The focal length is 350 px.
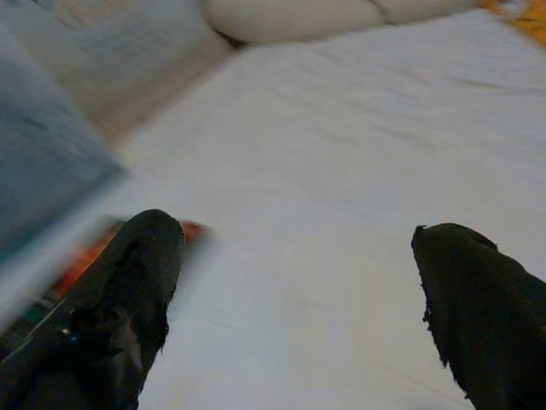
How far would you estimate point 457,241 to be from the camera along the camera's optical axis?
0.275 ft

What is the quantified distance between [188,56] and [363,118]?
1.765 feet

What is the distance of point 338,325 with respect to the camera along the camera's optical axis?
10.41 inches

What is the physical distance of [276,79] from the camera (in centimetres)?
81.0

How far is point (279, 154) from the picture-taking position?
50.5cm

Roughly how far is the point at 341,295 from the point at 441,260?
0.684ft

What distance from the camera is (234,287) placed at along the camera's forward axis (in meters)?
0.312

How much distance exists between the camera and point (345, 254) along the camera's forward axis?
1.054ft

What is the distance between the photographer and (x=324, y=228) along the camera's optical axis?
35.7cm

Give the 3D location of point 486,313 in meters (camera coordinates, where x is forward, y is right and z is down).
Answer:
(0.069, 0.043, 0.022)

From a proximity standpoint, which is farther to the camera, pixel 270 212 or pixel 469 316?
pixel 270 212

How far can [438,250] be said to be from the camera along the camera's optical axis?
8.9 centimetres

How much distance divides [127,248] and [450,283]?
0.075 metres

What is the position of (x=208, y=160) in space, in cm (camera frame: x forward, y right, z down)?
(53.0, -9.6, -6.6)

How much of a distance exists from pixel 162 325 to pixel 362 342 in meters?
0.204

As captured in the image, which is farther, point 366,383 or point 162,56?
point 162,56

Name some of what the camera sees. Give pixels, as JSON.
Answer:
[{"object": "book", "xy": [78, 273]}]

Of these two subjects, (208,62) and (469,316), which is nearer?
(469,316)
